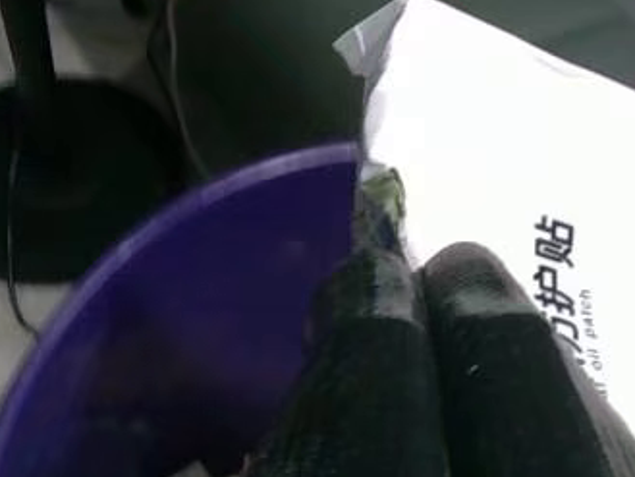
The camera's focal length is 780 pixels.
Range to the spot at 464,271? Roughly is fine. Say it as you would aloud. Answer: Eight centimetres
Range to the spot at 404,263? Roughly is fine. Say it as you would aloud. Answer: Nine centimetres
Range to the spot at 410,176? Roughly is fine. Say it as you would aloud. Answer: Twelve centimetres
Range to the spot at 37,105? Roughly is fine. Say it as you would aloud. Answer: Eighty centimetres
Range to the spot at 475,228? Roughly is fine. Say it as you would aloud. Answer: Twelve centimetres
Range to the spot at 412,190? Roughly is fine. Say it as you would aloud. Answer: Twelve centimetres
